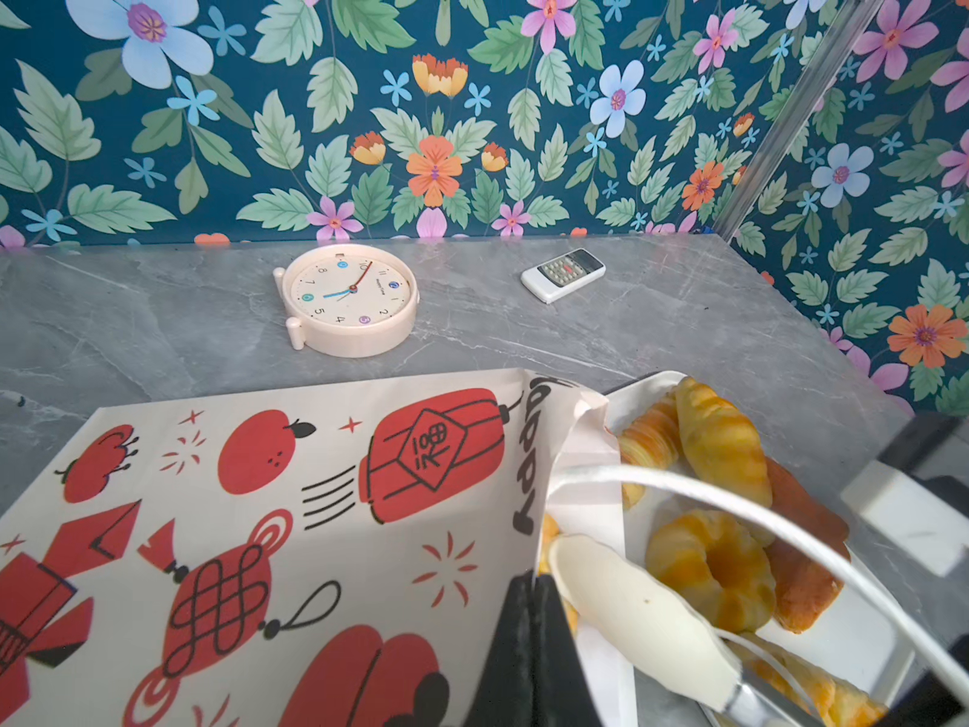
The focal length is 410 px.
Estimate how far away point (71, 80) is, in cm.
34.0
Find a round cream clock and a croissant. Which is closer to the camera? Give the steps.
Round cream clock: pixel (347, 289), depth ≈ 40.8 cm
Croissant: pixel (718, 432), depth ≈ 34.6 cm
Comparison: 34.6 < 40.8
Answer: croissant
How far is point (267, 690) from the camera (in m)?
0.162
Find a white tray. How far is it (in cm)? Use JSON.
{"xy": [851, 642], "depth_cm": 33.6}
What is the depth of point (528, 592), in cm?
8.5
